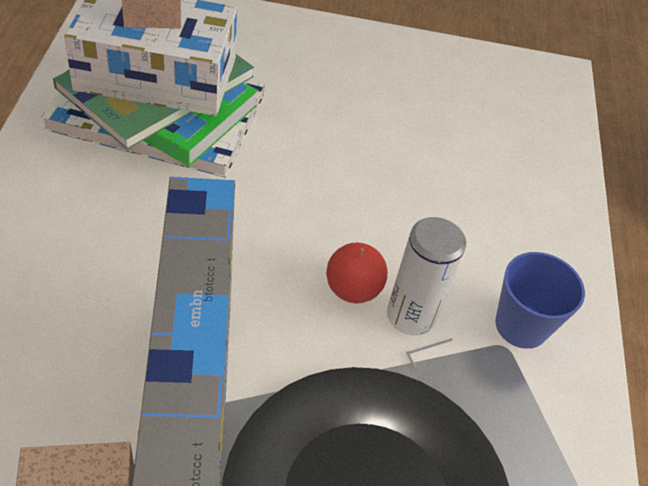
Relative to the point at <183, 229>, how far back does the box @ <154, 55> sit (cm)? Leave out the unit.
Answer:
22.3
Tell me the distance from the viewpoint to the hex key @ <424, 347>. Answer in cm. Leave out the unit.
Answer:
82.2
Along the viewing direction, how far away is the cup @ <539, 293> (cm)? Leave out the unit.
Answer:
85.4
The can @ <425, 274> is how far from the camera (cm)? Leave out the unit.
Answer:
75.1
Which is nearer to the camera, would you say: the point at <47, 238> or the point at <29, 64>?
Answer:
point at <47, 238>
